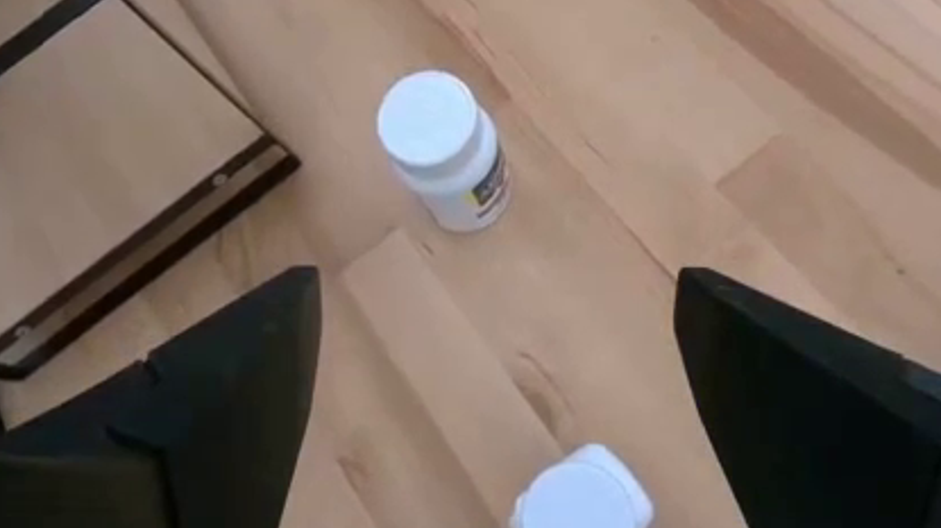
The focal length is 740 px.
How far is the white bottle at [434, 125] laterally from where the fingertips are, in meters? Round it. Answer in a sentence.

Taken left-right from the claw, the white bottle at [434, 125] is located 0.01 meters left.

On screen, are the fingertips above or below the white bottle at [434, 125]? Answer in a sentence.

The fingertips appear below the white bottle at [434, 125] in the image.

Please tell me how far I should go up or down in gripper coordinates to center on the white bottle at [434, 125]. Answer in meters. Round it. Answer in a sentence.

The gripper's vertical error to the white bottle at [434, 125], expressed in its own frame, is 0.04 meters down.

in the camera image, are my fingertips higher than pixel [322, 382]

Yes.

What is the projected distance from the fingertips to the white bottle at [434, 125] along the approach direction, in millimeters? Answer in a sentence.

The remaining forward travel before the fingers are even with the white bottle at [434, 125] is 201 millimeters.

